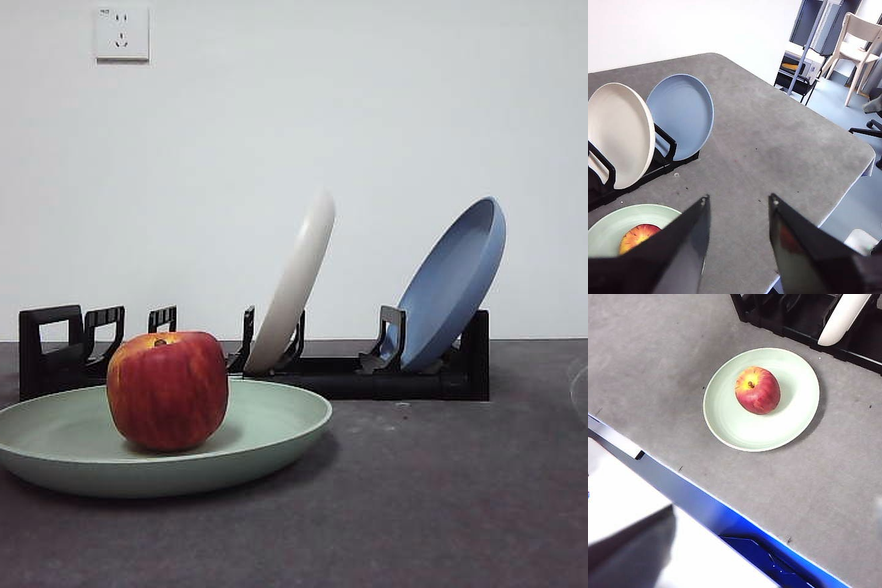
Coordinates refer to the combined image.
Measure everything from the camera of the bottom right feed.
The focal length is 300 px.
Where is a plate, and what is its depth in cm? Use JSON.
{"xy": [761, 433], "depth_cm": 50.4}
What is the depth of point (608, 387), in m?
0.60
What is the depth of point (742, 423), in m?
0.52
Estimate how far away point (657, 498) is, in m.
0.49
